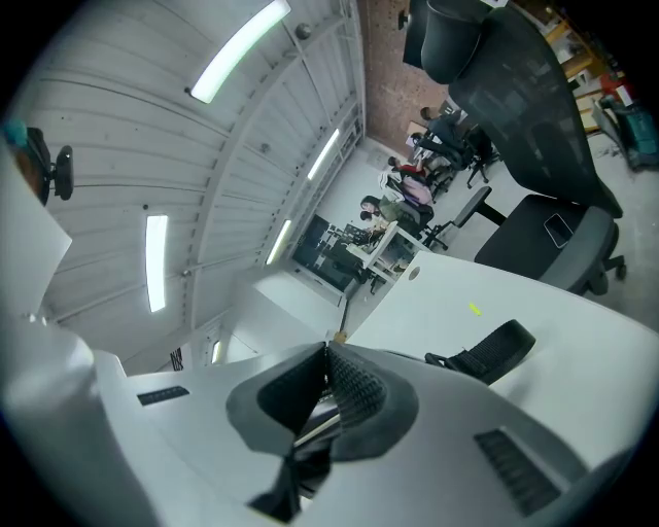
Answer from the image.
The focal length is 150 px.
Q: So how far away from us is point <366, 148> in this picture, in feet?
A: 12.3
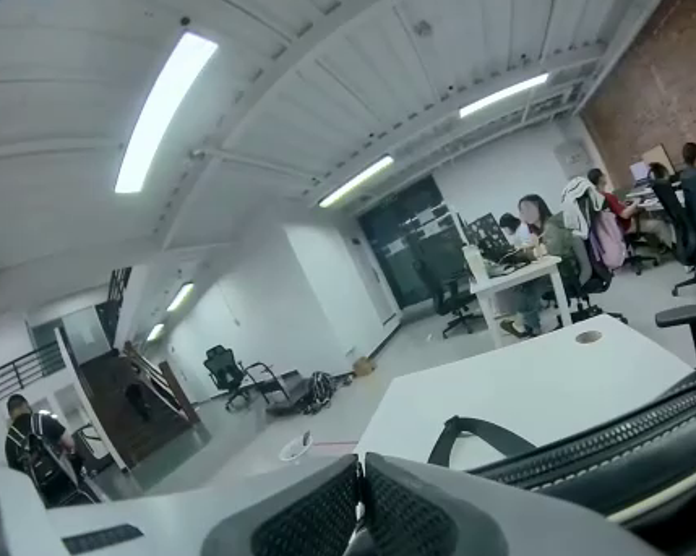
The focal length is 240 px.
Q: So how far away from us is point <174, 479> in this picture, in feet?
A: 6.4
